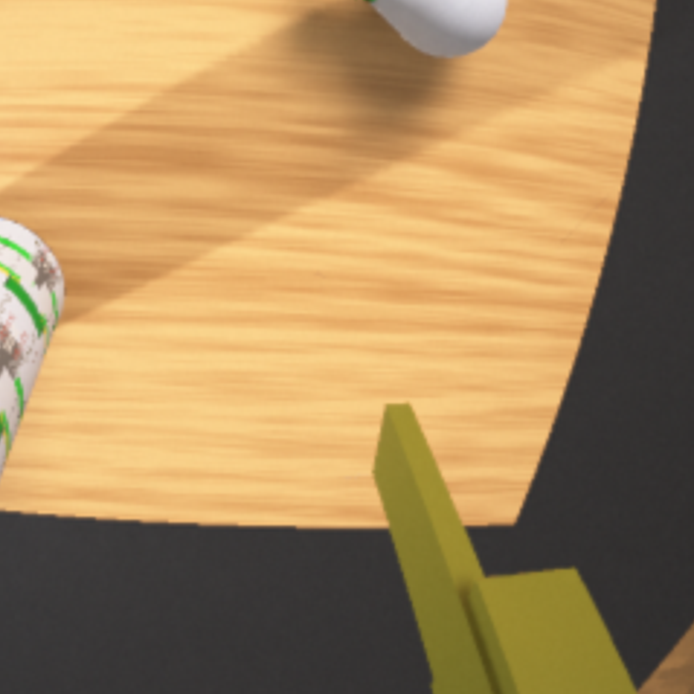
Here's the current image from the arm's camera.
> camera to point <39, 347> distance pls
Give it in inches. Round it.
8 inches
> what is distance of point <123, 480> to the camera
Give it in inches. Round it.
11 inches
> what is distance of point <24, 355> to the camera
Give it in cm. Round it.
18 centimeters
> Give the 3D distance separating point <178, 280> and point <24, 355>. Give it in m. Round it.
0.07 meters
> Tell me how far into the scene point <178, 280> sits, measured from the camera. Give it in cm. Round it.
24 centimeters
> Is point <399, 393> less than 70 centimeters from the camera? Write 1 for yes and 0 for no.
1
